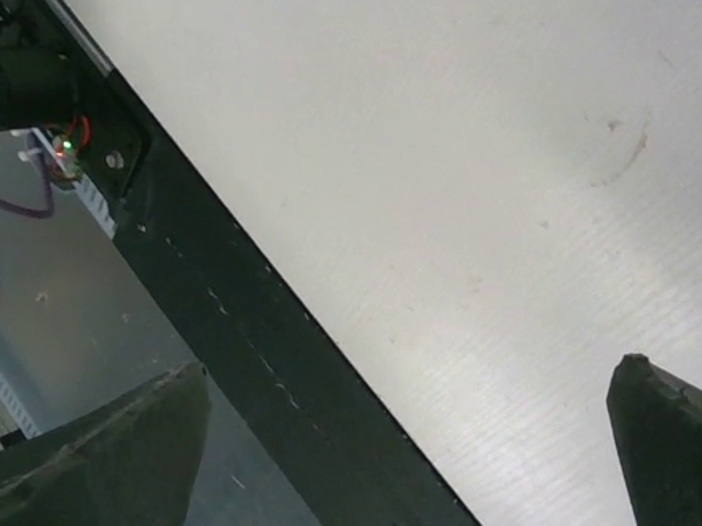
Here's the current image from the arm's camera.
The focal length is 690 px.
Input: Assess if the point at (x=367, y=504) is at a larger distance from the camera than the point at (x=481, y=214).
Output: yes
Input: Pick the farther one: the point at (x=195, y=257) or the point at (x=425, y=11).
Output: point at (x=195, y=257)
Input: What is the depth value of the point at (x=571, y=180), in cm? Digits only.
Output: 33.3
Input: Please verify whether the lens is less than 100 cm from the point at (x=260, y=474).
Output: yes
Input: How far is the point at (x=114, y=53) from where the picture was taken, in cm? Digits only.
Output: 53.9
